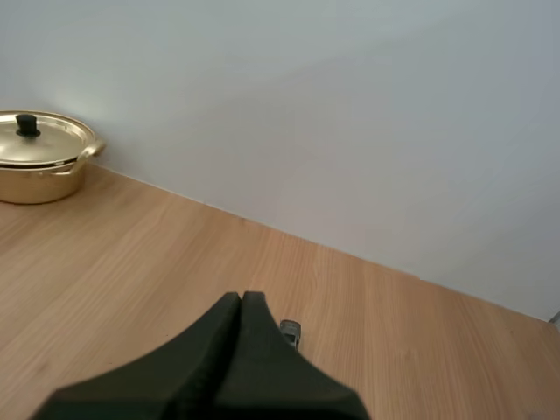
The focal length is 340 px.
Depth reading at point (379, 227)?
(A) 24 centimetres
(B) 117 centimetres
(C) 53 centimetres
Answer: (C)
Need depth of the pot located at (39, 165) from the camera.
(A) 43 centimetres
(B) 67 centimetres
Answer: (A)
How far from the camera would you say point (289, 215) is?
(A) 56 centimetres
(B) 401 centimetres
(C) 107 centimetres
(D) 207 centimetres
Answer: (A)
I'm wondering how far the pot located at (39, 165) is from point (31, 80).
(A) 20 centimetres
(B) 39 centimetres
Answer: (A)
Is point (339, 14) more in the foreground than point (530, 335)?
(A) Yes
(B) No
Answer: (A)
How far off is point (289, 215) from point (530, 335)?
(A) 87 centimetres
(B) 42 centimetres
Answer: (B)
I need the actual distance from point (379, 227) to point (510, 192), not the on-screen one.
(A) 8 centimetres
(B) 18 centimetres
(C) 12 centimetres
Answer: (B)
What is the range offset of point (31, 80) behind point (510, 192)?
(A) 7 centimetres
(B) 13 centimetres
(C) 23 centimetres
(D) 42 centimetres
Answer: (A)
